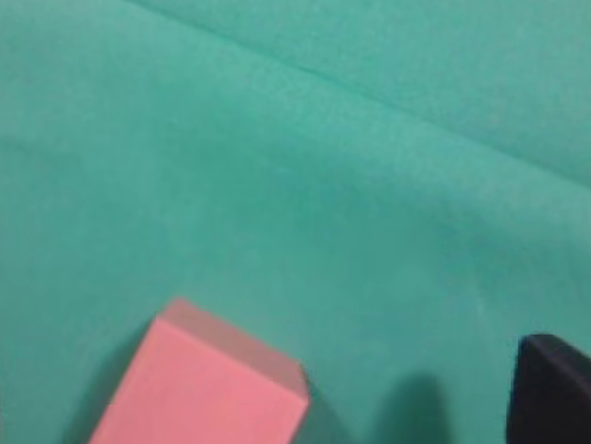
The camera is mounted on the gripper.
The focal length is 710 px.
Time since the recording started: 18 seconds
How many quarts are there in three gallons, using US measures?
There are 12 quarts in three US gallons.
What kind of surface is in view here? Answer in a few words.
A green, cloth-like surface
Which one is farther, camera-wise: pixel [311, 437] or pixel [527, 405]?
Pixel [311, 437].
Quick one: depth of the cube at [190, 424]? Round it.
0.13 meters.
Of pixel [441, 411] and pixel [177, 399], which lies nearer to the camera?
Pixel [177, 399].
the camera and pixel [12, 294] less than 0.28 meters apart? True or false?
True.
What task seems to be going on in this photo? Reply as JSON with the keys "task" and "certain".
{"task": "possibly reaching for or picking up a block", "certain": false}
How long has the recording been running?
The recording has been running for 18 seconds.
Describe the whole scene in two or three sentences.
A pinkish-red block sits on a green, cloth-like surface, partly cut off by the bottom of the photo. A line runs diagonally across the surface near the top. A dark object, probably a gripper finger, shows at the lower right edge, with a soft shadow beside it.
